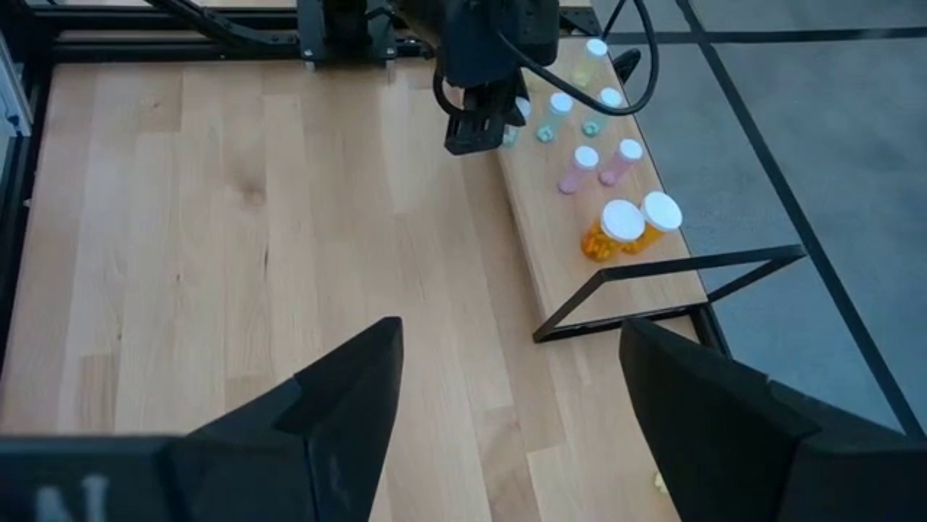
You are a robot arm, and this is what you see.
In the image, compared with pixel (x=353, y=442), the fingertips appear higher.
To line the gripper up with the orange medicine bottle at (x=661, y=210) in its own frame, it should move 19.3 centimetres right and 6.9 centimetres down.
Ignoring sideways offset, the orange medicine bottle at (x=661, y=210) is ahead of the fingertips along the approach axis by 37.2 centimetres.
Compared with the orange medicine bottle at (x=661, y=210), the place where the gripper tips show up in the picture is lower.
